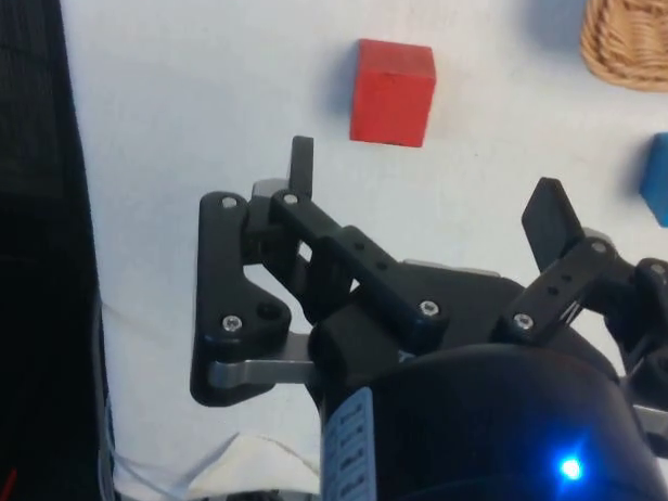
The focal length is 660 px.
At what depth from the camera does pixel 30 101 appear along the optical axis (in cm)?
135.9

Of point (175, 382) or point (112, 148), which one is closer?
point (112, 148)

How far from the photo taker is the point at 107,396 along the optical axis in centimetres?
70.8

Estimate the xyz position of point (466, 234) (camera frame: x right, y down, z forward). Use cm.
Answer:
(10.9, -1.3, 54.0)

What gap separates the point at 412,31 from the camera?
0.442 metres

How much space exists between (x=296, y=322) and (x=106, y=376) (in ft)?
0.751

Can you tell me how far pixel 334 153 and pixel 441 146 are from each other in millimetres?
80

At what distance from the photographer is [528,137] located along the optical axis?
486 mm

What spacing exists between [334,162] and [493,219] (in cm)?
13.8

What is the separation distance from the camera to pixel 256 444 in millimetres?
715

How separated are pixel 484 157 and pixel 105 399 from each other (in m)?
0.494

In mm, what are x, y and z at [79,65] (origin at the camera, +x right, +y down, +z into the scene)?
(-176, -128, 464)

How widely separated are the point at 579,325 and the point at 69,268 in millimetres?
1106

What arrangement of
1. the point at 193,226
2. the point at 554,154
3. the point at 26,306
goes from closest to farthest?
the point at 554,154
the point at 193,226
the point at 26,306

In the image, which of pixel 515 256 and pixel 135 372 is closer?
pixel 515 256

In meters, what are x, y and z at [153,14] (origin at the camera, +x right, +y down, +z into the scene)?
(-0.119, -0.155, 0.440)

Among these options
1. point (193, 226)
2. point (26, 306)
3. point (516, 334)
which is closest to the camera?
point (516, 334)

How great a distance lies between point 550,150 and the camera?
1.612 ft

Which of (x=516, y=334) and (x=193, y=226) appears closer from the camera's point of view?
(x=516, y=334)

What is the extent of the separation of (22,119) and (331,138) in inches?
44.27

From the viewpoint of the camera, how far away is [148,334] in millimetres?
622

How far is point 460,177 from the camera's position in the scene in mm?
508

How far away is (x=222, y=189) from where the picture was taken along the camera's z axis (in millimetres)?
520
